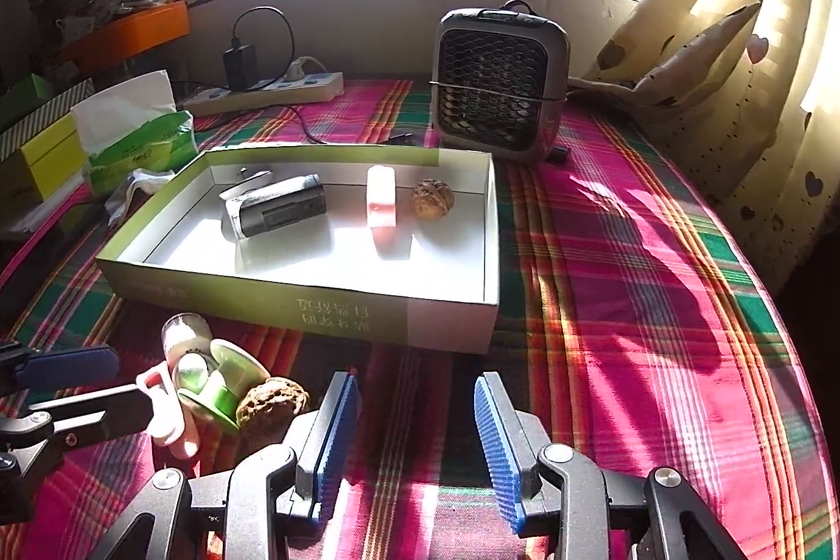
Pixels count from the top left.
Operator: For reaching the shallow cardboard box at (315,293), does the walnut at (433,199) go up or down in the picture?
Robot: down
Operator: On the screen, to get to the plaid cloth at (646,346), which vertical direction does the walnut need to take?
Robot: down
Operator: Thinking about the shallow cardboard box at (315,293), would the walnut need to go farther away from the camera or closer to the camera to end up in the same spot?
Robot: closer
